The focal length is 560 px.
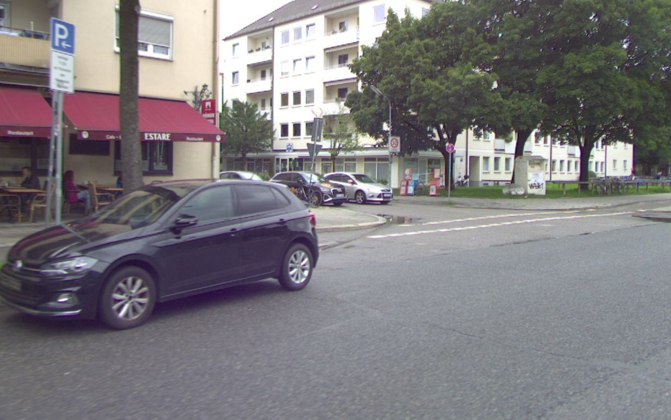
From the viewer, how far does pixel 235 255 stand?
6.51 metres

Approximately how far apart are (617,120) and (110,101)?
31.4 meters

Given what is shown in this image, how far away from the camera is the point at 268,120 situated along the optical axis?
2033 inches

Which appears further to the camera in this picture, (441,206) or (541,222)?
(441,206)

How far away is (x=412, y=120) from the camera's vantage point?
132 feet

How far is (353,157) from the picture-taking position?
48.2 metres

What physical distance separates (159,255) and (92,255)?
68 centimetres

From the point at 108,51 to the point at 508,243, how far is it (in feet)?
39.2

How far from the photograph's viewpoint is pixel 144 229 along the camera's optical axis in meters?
5.60

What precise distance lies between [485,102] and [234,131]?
2596cm

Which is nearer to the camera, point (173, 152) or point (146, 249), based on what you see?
point (146, 249)

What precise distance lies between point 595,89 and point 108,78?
956 inches

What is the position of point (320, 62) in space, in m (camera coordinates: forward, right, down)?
(50.34, -1.40, -12.87)

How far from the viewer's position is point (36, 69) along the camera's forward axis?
15.4 meters

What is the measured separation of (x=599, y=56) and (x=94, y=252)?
29.6 metres

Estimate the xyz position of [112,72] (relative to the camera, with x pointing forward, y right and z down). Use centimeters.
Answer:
(1573, -655, -386)

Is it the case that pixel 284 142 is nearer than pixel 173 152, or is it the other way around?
pixel 173 152

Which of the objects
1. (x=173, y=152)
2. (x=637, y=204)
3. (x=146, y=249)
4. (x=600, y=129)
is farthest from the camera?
(x=600, y=129)

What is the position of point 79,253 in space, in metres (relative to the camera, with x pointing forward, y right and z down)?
(5.18, -2.44, 0.40)

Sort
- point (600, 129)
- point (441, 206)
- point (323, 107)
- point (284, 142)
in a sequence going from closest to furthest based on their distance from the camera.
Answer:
point (441, 206) < point (600, 129) < point (323, 107) < point (284, 142)

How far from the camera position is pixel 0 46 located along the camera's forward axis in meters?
13.2

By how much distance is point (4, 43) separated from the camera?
13234 mm

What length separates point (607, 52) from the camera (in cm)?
2898
